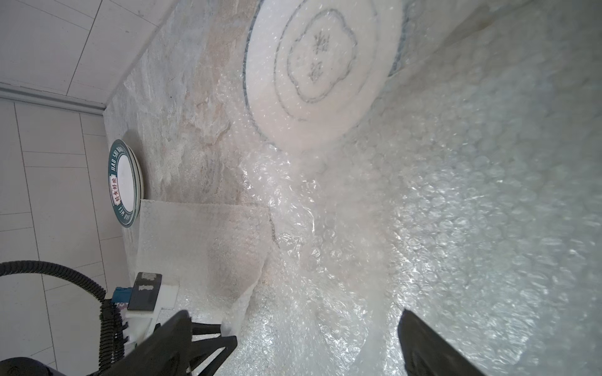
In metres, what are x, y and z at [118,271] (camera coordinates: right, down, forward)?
(-0.571, 0.234, 0.684)

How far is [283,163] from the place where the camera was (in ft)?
0.861

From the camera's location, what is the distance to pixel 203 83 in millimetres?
347

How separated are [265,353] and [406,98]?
0.353 m

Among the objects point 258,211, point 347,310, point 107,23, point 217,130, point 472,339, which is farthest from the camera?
point 107,23

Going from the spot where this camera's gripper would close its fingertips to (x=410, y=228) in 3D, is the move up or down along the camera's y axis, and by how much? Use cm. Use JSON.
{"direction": "up", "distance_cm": 2.2}

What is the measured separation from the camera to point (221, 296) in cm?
36.7

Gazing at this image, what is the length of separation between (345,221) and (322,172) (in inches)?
2.18

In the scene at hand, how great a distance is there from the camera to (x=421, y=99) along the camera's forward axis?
17.3 cm

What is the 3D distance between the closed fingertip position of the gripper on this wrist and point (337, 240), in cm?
14.1

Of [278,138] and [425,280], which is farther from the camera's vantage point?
[278,138]

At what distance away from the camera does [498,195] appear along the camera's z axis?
15.1 centimetres

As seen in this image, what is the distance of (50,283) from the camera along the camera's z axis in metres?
0.577

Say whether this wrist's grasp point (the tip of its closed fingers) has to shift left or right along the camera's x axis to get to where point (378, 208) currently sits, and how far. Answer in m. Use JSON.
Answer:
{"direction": "right", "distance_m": 0.079}

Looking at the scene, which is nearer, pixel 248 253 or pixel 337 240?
pixel 337 240

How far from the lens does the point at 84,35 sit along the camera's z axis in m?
0.421

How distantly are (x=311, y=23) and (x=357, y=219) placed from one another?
0.199 metres

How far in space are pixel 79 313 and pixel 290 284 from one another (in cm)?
73.3

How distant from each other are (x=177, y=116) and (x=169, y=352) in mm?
421

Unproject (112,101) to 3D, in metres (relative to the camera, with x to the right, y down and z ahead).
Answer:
(-0.531, -0.251, 0.614)

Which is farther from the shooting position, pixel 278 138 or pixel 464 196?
pixel 278 138

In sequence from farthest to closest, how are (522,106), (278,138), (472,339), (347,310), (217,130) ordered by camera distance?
(217,130) > (278,138) > (347,310) > (472,339) > (522,106)

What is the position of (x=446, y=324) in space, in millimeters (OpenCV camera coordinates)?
(127, 102, 176)

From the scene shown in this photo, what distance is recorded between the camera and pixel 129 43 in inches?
17.69

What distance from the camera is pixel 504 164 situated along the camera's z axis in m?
0.148

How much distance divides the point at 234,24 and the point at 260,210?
24.4 centimetres

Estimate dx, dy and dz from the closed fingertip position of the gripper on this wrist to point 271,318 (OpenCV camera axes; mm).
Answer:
(-34, 114, 204)
